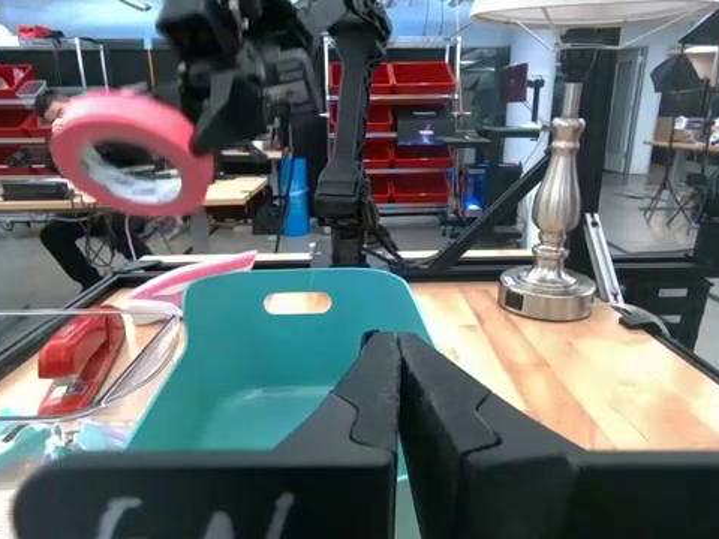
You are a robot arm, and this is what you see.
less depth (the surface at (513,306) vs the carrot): not in frame
